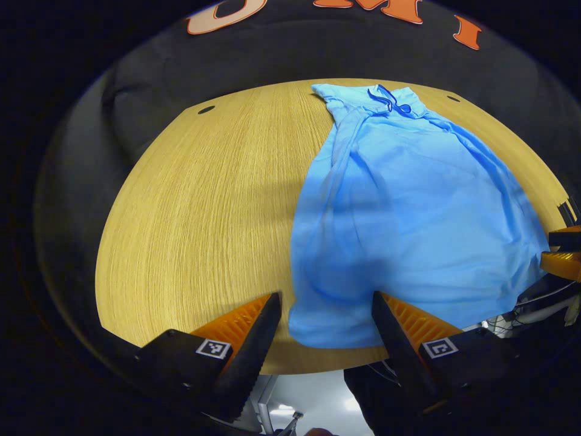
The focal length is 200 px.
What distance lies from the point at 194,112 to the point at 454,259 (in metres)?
0.721

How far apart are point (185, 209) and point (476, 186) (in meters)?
0.390

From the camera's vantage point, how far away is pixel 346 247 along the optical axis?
0.519 ft

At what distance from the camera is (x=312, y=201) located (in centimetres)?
19.2

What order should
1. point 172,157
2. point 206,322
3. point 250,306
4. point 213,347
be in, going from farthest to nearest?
point 172,157 > point 206,322 > point 250,306 > point 213,347

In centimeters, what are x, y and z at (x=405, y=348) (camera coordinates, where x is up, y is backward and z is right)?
(-7.3, -6.0, 5.2)

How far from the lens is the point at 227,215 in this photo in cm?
21.2

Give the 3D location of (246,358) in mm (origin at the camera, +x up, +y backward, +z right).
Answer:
(-75, -68, -26)

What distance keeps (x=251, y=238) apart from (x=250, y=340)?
0.389 ft

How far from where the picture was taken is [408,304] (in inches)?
4.05

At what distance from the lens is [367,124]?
25.6cm

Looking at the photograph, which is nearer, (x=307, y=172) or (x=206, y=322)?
(x=206, y=322)

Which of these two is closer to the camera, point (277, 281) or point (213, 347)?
point (213, 347)

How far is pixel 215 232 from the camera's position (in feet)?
0.661

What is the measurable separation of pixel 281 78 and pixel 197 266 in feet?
2.165

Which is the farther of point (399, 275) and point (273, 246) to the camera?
point (273, 246)

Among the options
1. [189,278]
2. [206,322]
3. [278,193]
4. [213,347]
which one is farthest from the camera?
[278,193]

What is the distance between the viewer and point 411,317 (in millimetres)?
88

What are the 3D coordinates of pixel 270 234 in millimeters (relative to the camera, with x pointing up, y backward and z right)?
(-18, -189, -20)

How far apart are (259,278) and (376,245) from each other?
0.357 feet

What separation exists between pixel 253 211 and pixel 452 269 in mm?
211

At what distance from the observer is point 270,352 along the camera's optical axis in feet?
0.402

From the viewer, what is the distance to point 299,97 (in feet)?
1.270
